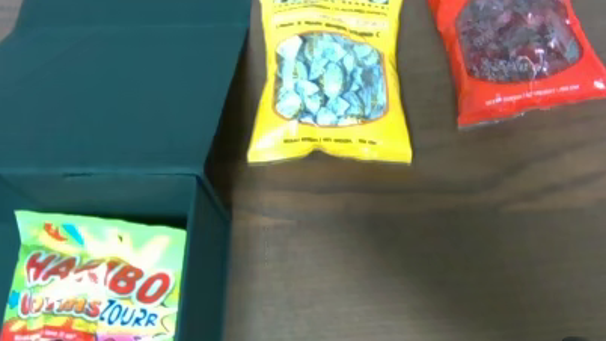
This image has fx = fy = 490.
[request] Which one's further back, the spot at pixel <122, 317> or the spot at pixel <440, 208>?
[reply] The spot at pixel <440, 208>
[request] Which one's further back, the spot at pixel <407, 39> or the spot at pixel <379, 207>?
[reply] The spot at pixel <407, 39>
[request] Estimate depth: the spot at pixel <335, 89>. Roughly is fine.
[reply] 35 cm
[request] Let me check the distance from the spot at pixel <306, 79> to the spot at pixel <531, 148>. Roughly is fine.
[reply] 17 cm
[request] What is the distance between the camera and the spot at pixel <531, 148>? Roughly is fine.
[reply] 35 cm
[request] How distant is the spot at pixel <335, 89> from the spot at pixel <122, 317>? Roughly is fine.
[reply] 20 cm
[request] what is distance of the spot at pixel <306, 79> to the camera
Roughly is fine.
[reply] 35 cm
